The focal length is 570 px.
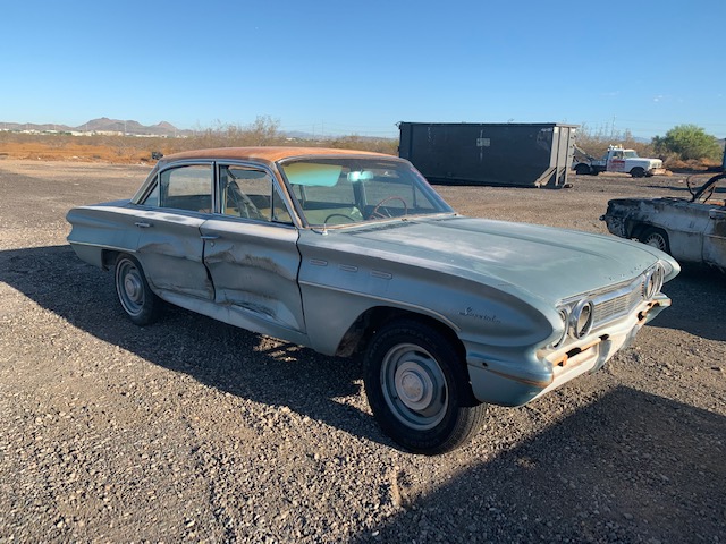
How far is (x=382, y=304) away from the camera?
317 cm

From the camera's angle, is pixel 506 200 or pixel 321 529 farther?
pixel 506 200

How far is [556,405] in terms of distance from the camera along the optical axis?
149 inches

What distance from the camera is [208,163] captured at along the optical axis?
462 centimetres

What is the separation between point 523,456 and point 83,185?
761 inches

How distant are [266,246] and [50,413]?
1711mm

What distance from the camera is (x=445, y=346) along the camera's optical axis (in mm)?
2979

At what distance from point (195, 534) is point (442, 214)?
2.97 metres

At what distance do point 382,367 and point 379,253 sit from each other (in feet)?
2.20

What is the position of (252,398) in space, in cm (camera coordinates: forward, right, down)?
(384, -74, 85)

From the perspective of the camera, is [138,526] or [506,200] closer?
[138,526]

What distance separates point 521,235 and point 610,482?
65.7 inches

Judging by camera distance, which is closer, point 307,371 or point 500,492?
point 500,492

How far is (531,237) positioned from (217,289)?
230cm

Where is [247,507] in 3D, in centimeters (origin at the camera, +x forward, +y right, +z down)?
(274, -55, 112)

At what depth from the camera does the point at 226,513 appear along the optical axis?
269 cm

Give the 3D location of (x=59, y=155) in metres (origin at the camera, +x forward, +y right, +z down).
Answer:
(40.66, -21.53, -8.25)

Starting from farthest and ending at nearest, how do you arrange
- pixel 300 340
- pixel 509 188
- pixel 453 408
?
pixel 509 188
pixel 300 340
pixel 453 408

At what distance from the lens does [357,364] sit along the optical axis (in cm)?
441

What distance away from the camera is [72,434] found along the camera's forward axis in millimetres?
3361

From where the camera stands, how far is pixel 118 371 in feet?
14.0

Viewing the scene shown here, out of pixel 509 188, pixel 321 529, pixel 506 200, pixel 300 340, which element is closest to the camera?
pixel 321 529

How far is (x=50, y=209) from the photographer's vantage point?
12797 mm
